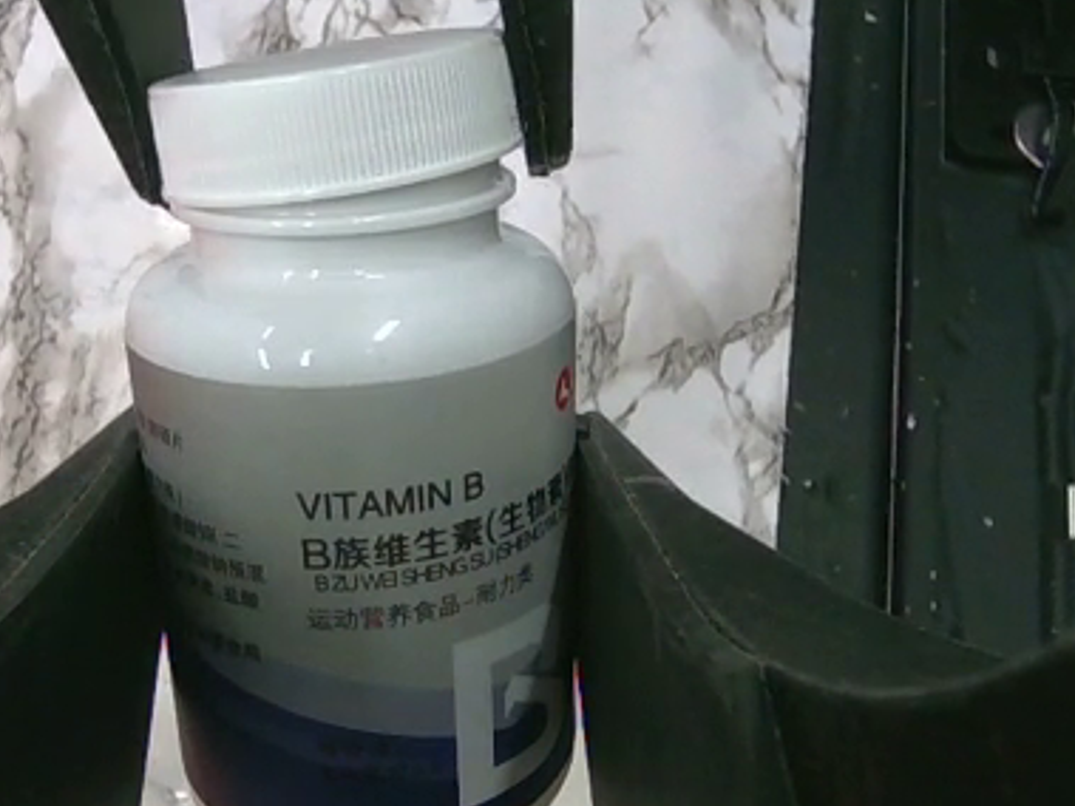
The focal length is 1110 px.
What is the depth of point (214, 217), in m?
0.109
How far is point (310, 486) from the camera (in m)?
0.105
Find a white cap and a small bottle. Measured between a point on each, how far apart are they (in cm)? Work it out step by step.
White cap: pixel (378, 114), depth ≈ 10.2 cm
Small bottle: pixel (353, 341), depth ≈ 10.3 cm
Difference across the image ≈ 2.1 cm
Depth difference = 10.3 − 10.2 = 0.1 cm
Total distance = √(difference across the image² + depth difference²) = √(2.1² + 0.1²) = 2.1 cm
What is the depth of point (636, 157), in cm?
40.2
